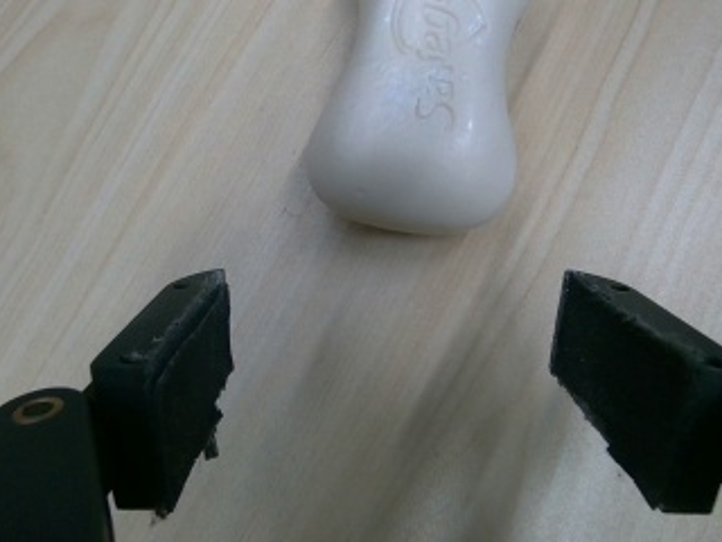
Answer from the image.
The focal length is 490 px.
Query: Which one's further back, pixel <698, 344> or pixel <296, 491>? Answer in a sentence.
Result: Between pixel <698, 344> and pixel <296, 491>, the one lying at greater depth is pixel <296, 491>.
Query: camera to pixel <181, 89> distance pls
Answer in a sentence.
Result: The distance between the lens and pixel <181, 89> is 15.4 cm.
Query: closest to cam between the soap bar at <418, 125> and pixel <131, 30>? Answer in a sentence.
Result: Comparing the soap bar at <418, 125> and pixel <131, 30>, the smaller distance from the camera belongs to the soap bar at <418, 125>.
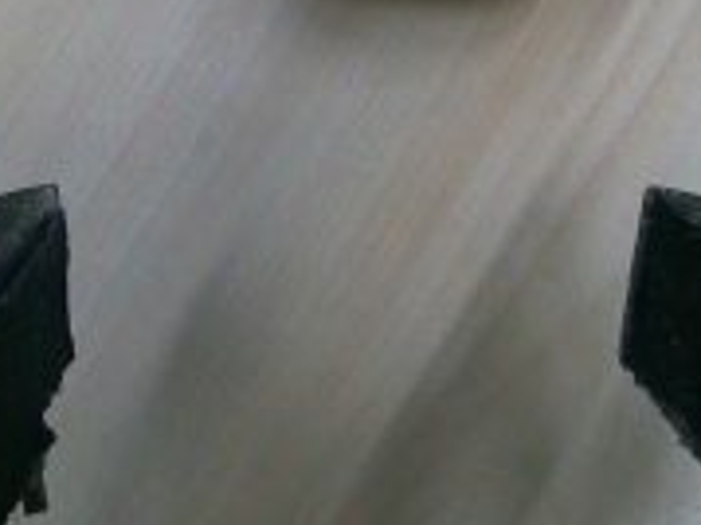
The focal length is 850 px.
Query: camera to pixel <33, 139> distance pls
Answer in a sentence.
Result: The distance between the lens and pixel <33, 139> is 13.2 cm.
